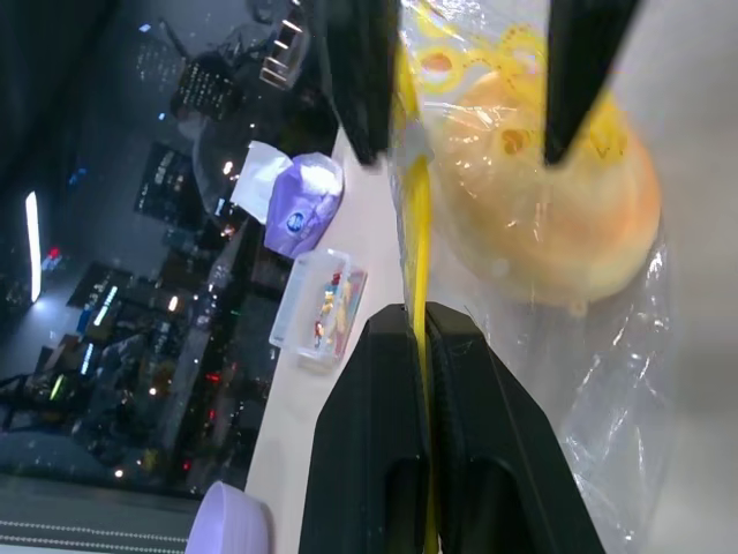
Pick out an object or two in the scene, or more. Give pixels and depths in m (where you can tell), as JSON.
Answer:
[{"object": "yellow strip", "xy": [412, 230]}, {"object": "bag", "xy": [600, 382], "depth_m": 0.168}]

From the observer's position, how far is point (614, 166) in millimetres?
155

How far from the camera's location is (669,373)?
0.150 metres

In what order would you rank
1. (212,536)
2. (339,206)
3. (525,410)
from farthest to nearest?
(339,206) → (212,536) → (525,410)

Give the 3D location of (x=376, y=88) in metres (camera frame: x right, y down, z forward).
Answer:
(0.001, -0.037, 0.086)

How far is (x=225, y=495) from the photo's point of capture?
38.6 centimetres

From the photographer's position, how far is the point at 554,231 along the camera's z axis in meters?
0.151

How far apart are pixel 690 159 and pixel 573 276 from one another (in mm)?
71

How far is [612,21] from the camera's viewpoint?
0.077 m

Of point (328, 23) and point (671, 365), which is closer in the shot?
point (328, 23)

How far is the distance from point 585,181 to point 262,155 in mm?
460

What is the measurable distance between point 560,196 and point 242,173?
0.489 meters

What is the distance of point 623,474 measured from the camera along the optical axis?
5.88 inches

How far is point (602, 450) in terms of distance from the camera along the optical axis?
15.8 cm

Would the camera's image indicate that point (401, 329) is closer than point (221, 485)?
Yes

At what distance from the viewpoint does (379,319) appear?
0.084 m

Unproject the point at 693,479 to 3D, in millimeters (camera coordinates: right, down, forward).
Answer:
(96, 59, 133)

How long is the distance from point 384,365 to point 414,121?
0.053 metres
